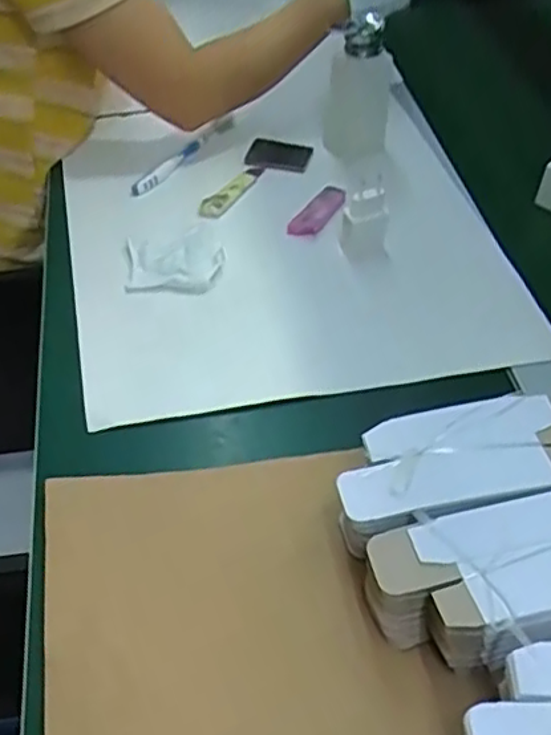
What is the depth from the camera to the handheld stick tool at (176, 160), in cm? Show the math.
Opposite edges: (131, 195), (233, 117)
Physical span across the line of sight ≈ 14.9 cm
Span in the image = √((233 - 131)² + (195 - 117)²) = 128 px
Focal length ≈ 750 px
Distance = focal length · physical span / span in the image = 750 · 14.9 / 128 = 87.3 cm
